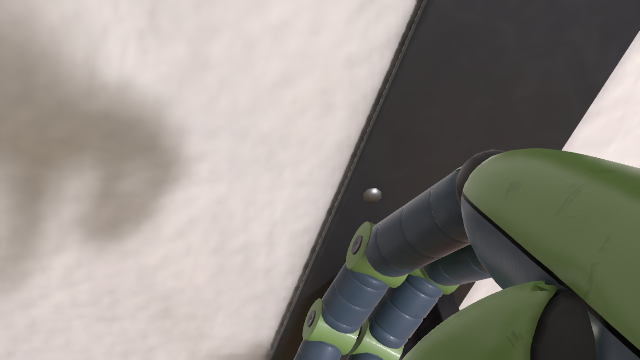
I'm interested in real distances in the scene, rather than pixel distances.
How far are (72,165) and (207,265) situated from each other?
0.128 metres

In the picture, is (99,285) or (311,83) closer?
(311,83)

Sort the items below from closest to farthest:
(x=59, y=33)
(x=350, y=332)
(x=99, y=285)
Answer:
(x=350, y=332)
(x=59, y=33)
(x=99, y=285)

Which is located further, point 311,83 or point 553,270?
point 311,83

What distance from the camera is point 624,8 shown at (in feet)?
1.179

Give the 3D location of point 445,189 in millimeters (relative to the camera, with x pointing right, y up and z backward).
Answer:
(29, -2, -136)

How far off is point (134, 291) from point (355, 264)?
0.342 metres

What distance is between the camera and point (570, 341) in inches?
2.90

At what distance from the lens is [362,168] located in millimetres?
409

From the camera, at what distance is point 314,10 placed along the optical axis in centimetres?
35.2

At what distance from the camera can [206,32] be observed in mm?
353

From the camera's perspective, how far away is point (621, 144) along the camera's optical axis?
0.435 metres

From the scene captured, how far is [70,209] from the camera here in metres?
0.418

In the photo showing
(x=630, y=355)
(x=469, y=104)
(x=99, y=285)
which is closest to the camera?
(x=630, y=355)

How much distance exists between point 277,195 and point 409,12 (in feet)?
0.520

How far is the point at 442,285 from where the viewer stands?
189mm

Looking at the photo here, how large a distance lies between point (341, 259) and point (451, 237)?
1.048 feet

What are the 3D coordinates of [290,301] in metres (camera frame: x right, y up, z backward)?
(-0.025, -0.102, -0.495)

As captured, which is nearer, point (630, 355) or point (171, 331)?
point (630, 355)

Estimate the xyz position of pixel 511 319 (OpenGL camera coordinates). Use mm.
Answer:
(26, -19, -80)

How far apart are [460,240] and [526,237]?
49 mm

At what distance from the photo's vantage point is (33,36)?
0.344 metres

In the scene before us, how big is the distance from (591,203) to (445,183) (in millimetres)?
54
